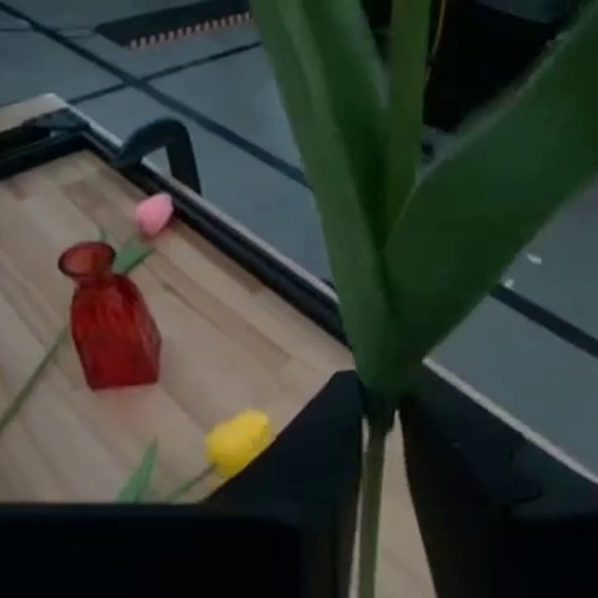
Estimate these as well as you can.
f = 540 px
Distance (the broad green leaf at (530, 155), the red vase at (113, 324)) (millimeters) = 359
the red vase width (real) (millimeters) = 51
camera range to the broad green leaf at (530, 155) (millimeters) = 78
